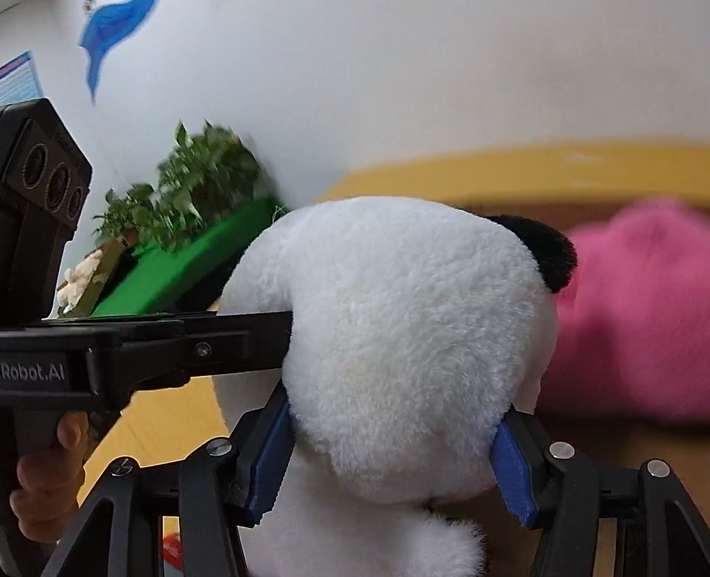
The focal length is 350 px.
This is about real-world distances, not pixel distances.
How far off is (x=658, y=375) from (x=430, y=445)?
138mm

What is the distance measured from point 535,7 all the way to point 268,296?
2.262 feet

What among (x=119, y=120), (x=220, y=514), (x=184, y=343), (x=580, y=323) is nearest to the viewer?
(x=220, y=514)

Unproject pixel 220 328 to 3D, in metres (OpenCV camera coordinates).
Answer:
(-0.039, 0.011, 0.095)

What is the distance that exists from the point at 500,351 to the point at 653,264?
124 millimetres

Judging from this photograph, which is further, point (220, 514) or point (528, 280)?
point (528, 280)

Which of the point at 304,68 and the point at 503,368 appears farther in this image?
the point at 304,68

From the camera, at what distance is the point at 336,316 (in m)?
0.096

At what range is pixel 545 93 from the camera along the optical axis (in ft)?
1.743

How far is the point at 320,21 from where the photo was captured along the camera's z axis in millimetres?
650

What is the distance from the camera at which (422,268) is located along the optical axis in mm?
94

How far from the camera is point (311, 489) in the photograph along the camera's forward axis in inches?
4.05

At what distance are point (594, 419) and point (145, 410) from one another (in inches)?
21.09

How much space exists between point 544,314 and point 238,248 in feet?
3.594

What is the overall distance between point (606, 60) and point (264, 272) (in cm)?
69.6

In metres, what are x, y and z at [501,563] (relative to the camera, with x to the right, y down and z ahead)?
(0.079, 0.158, 0.142)

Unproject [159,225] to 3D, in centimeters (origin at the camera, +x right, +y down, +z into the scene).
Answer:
(-70.6, -22.0, 110.7)

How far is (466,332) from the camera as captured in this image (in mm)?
88

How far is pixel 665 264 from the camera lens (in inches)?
4.96

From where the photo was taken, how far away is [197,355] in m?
0.089

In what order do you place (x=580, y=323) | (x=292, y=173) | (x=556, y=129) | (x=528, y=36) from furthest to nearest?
(x=292, y=173)
(x=556, y=129)
(x=528, y=36)
(x=580, y=323)

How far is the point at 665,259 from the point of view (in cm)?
12.8

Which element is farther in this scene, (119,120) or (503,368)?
(119,120)
